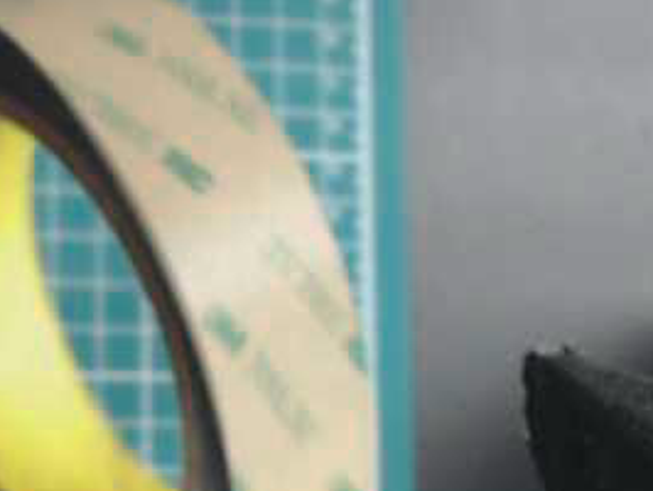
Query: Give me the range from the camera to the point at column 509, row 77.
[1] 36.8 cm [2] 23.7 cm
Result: 1
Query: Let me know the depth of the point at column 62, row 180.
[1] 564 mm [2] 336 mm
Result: 2
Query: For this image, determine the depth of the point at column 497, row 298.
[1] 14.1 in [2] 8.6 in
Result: 1
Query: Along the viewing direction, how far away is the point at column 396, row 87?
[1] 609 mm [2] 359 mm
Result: 2
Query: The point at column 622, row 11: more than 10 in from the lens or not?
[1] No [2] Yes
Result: 2
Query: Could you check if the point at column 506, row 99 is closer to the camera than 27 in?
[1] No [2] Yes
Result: 2
